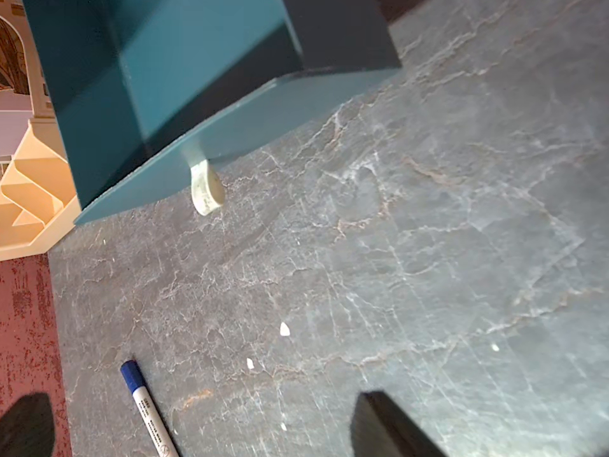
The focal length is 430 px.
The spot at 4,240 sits 51.8 cm from the camera.
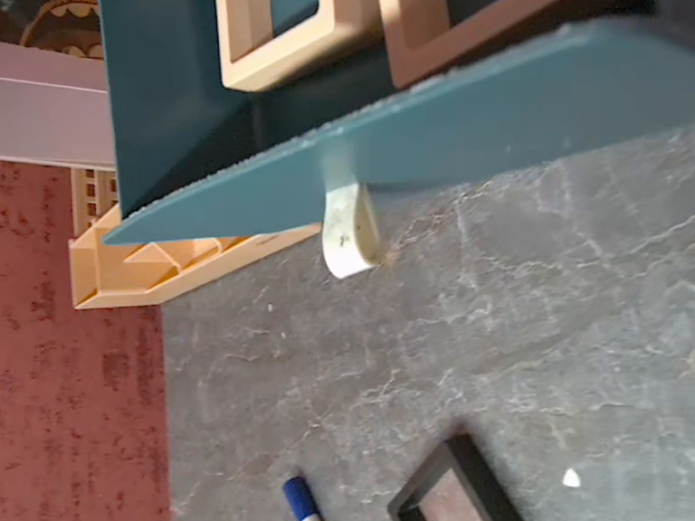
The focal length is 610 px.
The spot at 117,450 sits 71.1 cm from the camera.
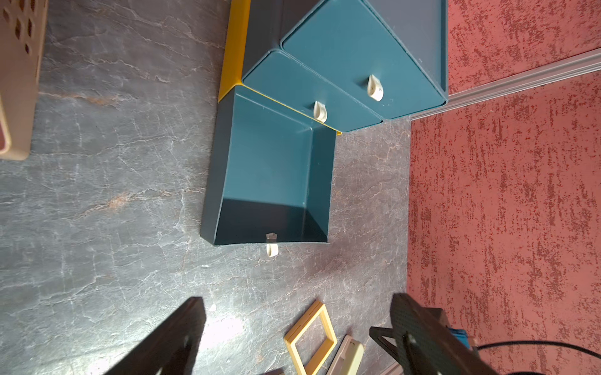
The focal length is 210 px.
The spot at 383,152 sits 59.2 cm from the camera.
